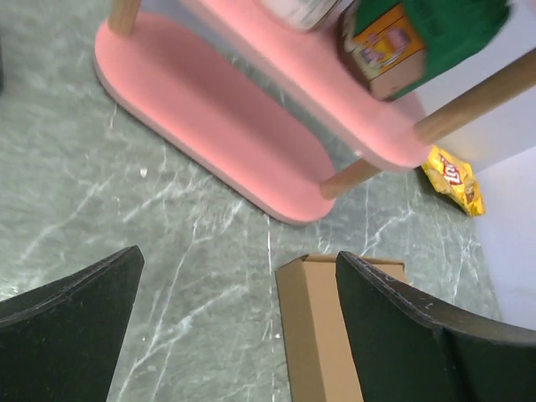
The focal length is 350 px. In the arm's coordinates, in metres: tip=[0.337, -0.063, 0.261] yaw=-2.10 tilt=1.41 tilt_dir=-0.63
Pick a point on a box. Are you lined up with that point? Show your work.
Box: pixel (324, 382)
Spot straight below the gripper: (112, 335)
Gap right in the image: about 0.209 m
Gap up in the image: about -0.034 m
Image right, in the arm's axes = (cos(yaw), sin(yaw)) = (cos(-2.10), sin(-2.10)) = (-0.505, -0.863)
Image up, in the arm's axes = (-sin(yaw), cos(yaw)) = (0.863, -0.505)
Move = gap right * image right + gap up * image up = 0.209 * (-0.505, -0.863) + (-0.034) * (0.863, -0.505) = (-0.135, -0.163) m
Goal = tip + move = (0.337, -0.063) + (-0.135, -0.163) = (0.202, -0.226) m
Distance to move = sqrt((-0.135)^2 + (-0.163)^2) = 0.212 m
Lined up (within 0.02 m)? 0.212 >= 0.02, so no
